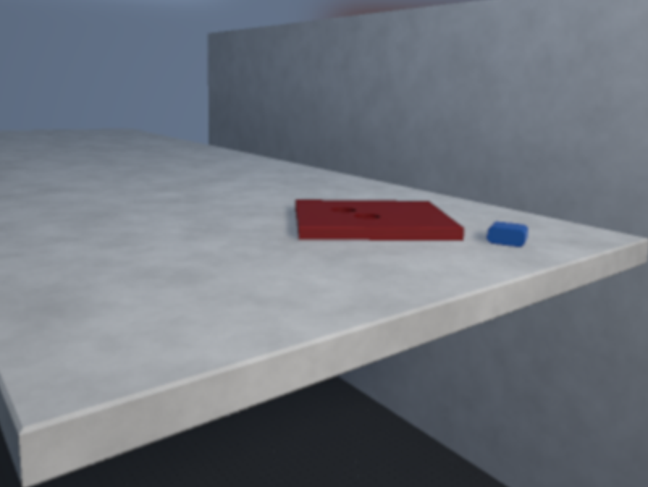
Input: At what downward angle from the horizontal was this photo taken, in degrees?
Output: 15
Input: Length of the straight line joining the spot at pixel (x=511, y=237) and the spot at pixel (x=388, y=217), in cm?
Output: 14
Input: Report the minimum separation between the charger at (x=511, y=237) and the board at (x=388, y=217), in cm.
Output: 2
